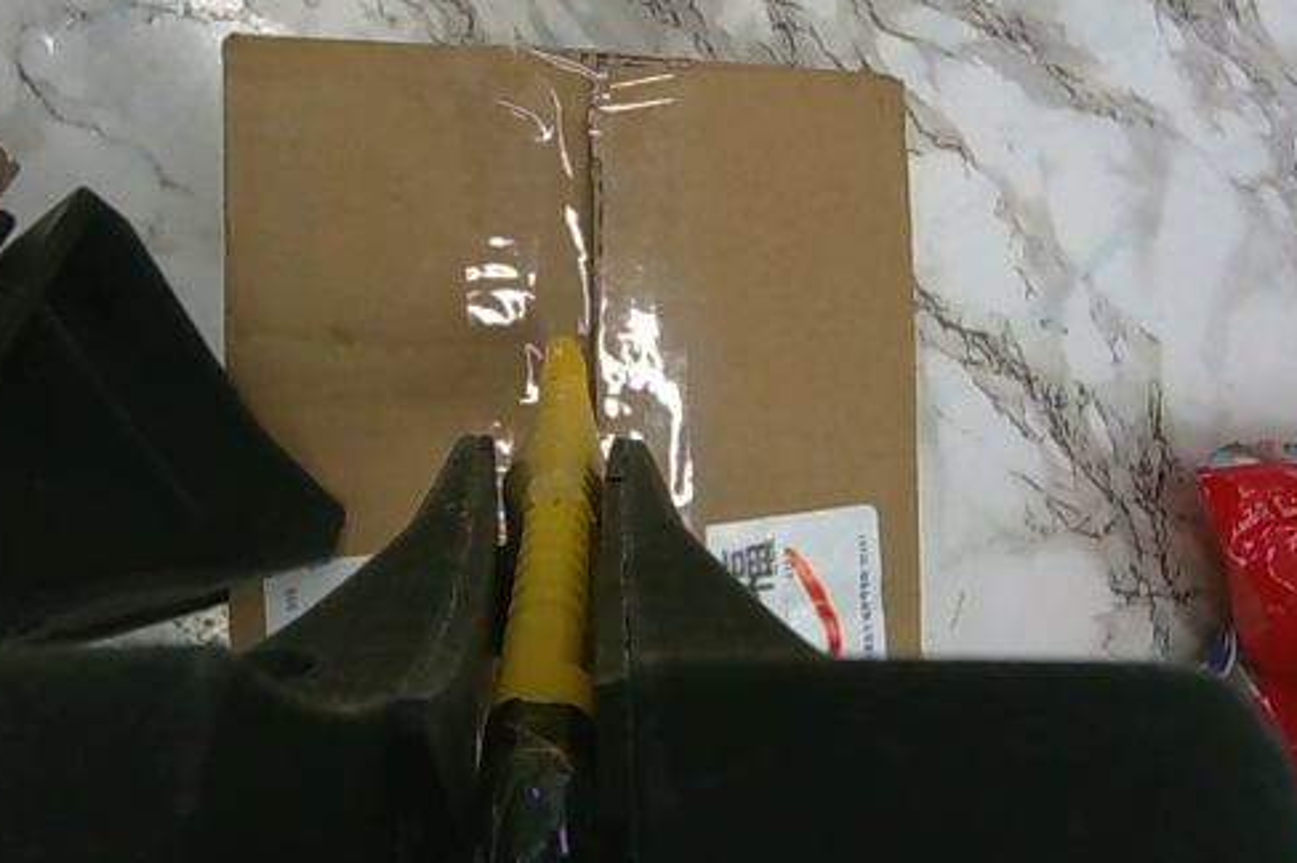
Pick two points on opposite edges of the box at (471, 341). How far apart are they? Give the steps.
Real span ≈ 14.4 cm
Opposite edges: (226, 331), (912, 360)
Span in pixels = √((912 - 226)² + (360 - 331)²) = 687 px
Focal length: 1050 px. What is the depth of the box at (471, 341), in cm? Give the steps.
Depth = focal length × real span / span in pixels = 1050 × 14.4 / 687 = 22.0 cm
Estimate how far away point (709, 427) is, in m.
0.219
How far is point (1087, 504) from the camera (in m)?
0.355
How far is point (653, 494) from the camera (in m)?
0.118
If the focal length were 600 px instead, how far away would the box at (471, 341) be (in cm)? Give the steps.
Depth = focal length × real span / span in pixels = 600 × 14.4 / 687 = 12.6 cm
